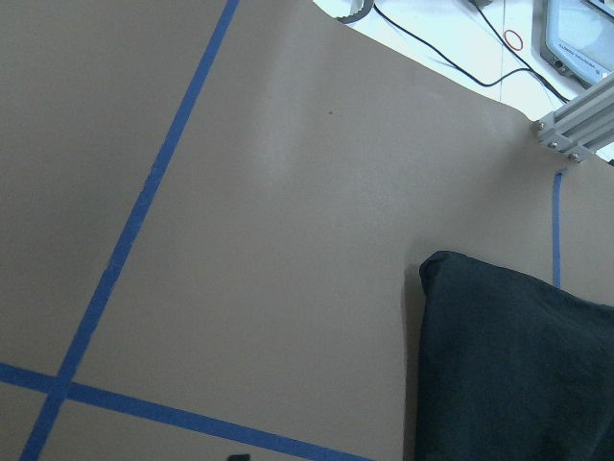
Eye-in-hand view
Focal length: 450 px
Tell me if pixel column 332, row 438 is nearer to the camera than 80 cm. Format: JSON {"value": true}
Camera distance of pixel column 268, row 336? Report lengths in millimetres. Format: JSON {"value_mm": 328}
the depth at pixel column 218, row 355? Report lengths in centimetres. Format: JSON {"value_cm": 31.0}
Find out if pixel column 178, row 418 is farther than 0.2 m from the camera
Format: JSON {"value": true}
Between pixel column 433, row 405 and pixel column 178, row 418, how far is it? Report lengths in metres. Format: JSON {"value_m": 0.192}
